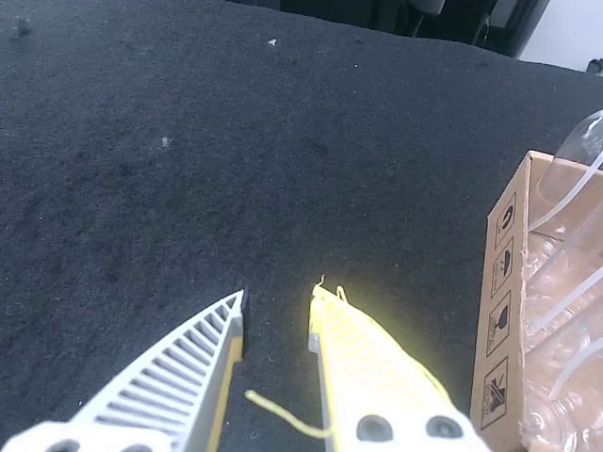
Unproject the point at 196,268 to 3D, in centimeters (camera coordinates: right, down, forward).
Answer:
(-4.9, 2.5, 22.0)

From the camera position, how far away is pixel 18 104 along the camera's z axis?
29.0 centimetres

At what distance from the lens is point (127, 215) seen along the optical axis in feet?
0.78

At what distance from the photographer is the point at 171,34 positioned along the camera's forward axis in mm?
354

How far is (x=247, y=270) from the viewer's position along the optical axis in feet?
0.73

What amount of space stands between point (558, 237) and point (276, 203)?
15.9 centimetres

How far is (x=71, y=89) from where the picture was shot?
0.30 m

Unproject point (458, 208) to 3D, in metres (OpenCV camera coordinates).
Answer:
(0.100, -0.007, 0.256)

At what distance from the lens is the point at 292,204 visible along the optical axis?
25.1 centimetres

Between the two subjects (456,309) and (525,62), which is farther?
(525,62)

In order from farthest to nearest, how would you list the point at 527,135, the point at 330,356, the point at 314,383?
1. the point at 527,135
2. the point at 314,383
3. the point at 330,356

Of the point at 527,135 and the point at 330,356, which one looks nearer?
the point at 330,356

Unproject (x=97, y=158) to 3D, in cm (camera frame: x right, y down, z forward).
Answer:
(-11.9, -3.8, 26.4)

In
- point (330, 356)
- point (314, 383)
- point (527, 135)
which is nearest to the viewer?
point (330, 356)

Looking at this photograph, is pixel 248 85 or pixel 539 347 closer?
pixel 539 347

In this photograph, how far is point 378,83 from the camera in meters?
0.33

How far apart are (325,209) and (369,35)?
0.20 m

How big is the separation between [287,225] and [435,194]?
95mm

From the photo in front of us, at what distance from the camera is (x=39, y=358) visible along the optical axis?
0.614ft

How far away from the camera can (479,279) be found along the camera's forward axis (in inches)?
8.96

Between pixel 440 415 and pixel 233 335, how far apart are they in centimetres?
5.0

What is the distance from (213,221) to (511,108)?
23.7 cm

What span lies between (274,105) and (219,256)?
13.2 centimetres
